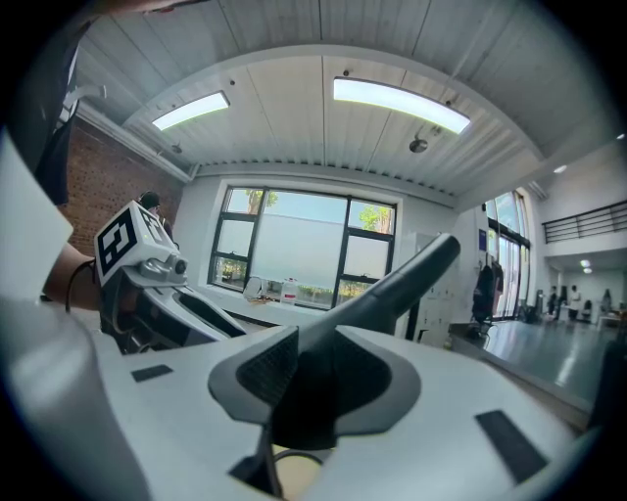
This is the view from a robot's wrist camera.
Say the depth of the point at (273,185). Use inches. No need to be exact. 105
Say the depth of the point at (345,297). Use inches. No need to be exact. 100
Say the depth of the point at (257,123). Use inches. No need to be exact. 59
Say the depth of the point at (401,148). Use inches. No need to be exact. 61
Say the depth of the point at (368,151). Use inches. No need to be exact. 70
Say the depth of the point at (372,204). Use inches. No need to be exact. 102
